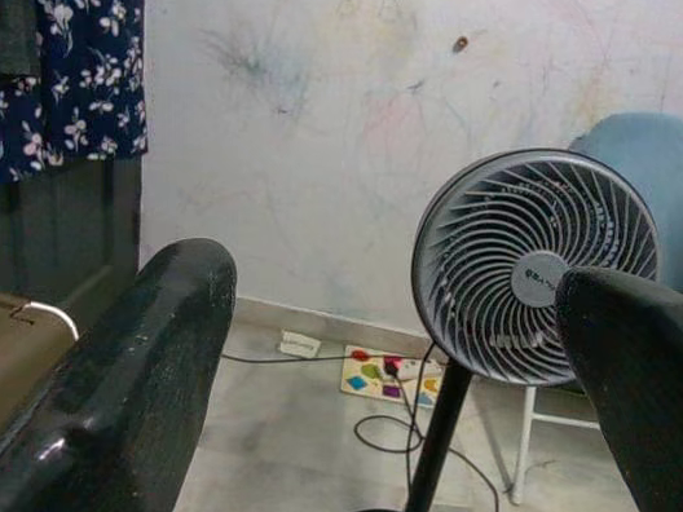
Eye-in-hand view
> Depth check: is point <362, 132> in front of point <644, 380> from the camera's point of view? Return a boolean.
false
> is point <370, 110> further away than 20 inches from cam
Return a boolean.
true
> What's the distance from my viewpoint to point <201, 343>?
In camera coordinates, point <201, 343> has a depth of 3.2 inches.
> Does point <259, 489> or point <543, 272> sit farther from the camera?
Of point <259, 489> and point <543, 272>, the one farther from the camera is point <259, 489>.
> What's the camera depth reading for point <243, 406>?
The range from the camera to point <243, 406> is 46.2 inches.
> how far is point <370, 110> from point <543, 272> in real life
The distance from point <543, 272> to point <370, 110> is 31.6 inches.
